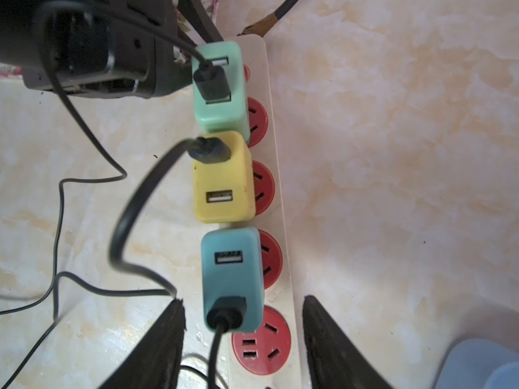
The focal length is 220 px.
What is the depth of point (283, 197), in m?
0.18
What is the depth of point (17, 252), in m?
0.19
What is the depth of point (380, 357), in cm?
15.7
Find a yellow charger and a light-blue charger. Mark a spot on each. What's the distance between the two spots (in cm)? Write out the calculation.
Yellow charger: at (224, 201), depth ≈ 10.1 cm
Light-blue charger: at (230, 246), depth ≈ 9.8 cm
Gap across the image ≈ 1.9 cm
Depth gap = 10.1 - 9.8 = 0.3 cm
Total distance = sqrt(gap across the image^2 + depth gap^2) = sqrt(1.9^2 + 0.3^2) = 1.9 cm
